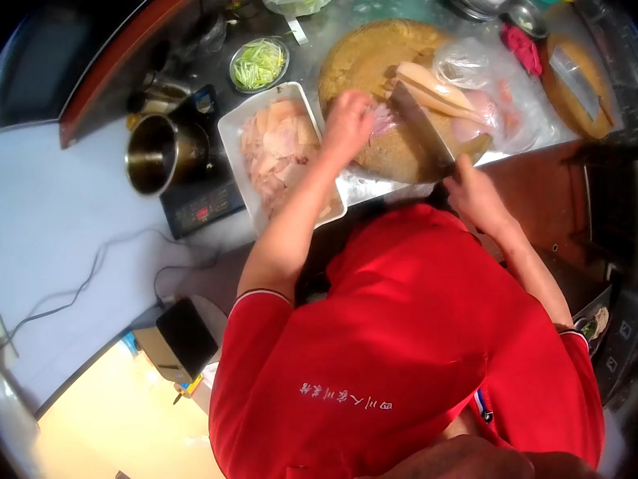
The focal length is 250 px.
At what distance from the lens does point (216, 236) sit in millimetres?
700

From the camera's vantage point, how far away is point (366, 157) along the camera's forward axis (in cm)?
46.7

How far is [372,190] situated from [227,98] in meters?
0.47

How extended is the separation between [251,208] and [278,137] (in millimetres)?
177

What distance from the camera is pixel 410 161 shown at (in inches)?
17.84

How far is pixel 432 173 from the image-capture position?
0.45 m

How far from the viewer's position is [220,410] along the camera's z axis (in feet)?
0.62

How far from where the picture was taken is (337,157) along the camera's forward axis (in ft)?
1.30

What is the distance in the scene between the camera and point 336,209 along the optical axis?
1.897 feet

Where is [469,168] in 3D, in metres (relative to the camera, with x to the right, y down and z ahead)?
(0.236, -0.113, 0.324)

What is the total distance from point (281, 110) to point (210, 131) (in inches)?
7.77

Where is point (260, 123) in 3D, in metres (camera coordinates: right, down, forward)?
(-0.142, -0.279, 0.538)

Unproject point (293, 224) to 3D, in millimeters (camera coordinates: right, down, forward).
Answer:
(-41, -24, 392)

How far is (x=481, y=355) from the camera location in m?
0.16

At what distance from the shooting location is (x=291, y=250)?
389 mm
